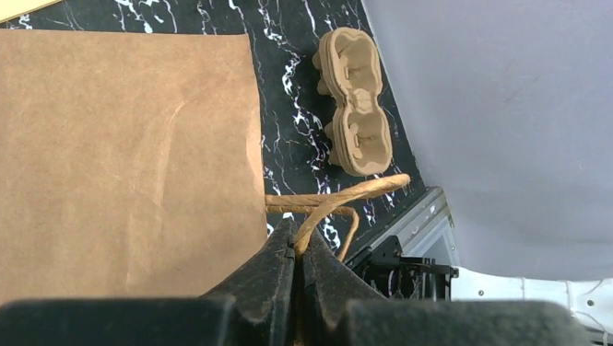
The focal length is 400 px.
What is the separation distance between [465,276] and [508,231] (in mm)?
298

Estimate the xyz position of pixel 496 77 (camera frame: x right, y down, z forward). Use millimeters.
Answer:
(314, -158, 660)

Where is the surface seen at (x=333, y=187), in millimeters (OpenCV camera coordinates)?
(41, 22, 610)

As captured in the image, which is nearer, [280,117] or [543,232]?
[280,117]

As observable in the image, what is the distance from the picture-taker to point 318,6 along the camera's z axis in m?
0.64

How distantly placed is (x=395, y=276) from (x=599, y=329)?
0.812 ft

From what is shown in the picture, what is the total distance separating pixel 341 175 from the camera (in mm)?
625

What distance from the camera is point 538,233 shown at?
0.72m

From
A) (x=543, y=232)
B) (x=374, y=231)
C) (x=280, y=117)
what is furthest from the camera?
(x=543, y=232)

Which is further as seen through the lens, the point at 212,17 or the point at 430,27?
the point at 430,27

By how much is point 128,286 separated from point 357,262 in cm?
48.8

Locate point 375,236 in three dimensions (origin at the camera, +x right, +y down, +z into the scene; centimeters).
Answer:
(11.5, 10.5, 66.4)

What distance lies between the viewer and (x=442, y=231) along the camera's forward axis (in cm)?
80.8

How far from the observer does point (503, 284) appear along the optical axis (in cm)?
50.0

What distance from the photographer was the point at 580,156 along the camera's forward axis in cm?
62.4

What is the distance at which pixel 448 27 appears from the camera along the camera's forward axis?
68.1 centimetres

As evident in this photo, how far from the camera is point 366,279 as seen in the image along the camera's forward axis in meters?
0.60

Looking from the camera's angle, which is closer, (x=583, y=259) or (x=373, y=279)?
(x=373, y=279)

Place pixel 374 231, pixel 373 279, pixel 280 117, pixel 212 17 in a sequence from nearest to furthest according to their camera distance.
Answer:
pixel 212 17 < pixel 280 117 < pixel 373 279 < pixel 374 231

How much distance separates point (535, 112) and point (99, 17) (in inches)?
24.81

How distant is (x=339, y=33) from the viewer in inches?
22.27

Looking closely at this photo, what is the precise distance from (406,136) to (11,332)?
786 millimetres

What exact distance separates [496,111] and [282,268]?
2.246ft
